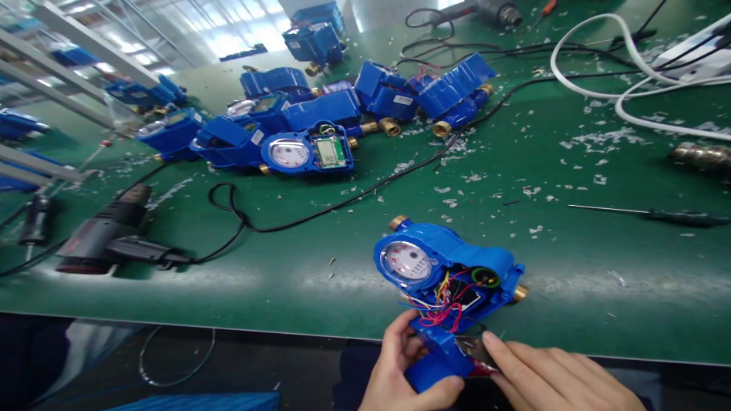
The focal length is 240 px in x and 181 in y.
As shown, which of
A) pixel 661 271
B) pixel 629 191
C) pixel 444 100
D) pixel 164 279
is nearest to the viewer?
pixel 661 271

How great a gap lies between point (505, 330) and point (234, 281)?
405 mm

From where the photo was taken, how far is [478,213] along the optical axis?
1.106 ft

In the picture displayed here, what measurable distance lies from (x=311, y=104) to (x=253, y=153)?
15.8cm

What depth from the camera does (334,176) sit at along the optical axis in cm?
49.6

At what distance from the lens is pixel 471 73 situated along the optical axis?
1.340 feet

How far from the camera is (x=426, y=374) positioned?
198 mm

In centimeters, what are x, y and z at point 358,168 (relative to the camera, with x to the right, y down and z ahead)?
(-1.0, -9.4, 48.8)

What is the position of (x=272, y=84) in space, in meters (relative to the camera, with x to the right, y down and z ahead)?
(-0.204, -0.362, 0.624)

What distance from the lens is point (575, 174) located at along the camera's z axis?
32.4 centimetres

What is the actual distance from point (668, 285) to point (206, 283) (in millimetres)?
634

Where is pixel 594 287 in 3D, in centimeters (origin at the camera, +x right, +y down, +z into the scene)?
(26.3, 12.5, 23.1)

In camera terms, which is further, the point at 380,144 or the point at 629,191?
the point at 380,144

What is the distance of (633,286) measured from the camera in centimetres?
21.8

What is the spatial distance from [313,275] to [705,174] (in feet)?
1.891

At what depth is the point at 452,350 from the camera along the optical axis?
0.181m

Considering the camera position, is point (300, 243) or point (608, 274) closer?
point (608, 274)

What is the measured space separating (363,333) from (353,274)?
0.099 metres

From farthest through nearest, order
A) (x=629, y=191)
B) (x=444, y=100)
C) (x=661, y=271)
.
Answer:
1. (x=444, y=100)
2. (x=629, y=191)
3. (x=661, y=271)

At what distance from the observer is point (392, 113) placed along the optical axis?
0.485m

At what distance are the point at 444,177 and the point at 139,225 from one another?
628 millimetres

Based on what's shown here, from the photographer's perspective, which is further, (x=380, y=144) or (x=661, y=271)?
(x=380, y=144)

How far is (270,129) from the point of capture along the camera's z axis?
1.732 ft
